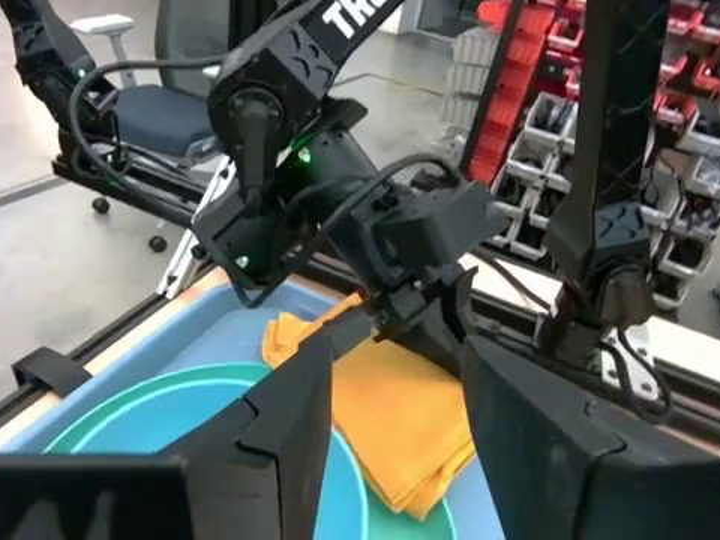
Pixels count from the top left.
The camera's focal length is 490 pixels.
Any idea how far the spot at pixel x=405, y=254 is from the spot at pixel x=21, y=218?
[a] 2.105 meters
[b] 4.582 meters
[a] 2.105 meters
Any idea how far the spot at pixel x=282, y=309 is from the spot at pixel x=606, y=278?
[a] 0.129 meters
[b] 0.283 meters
[b] 0.283 meters
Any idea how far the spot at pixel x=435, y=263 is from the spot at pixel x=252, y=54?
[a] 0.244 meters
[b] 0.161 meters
[b] 0.161 meters
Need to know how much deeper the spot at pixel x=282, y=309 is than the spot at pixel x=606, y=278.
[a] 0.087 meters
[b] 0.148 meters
[a] 0.087 meters
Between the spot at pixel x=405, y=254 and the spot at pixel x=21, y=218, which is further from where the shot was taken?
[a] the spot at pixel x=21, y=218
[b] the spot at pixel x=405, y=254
[a] the spot at pixel x=21, y=218
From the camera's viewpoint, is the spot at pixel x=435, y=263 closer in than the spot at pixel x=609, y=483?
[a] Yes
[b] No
[b] No
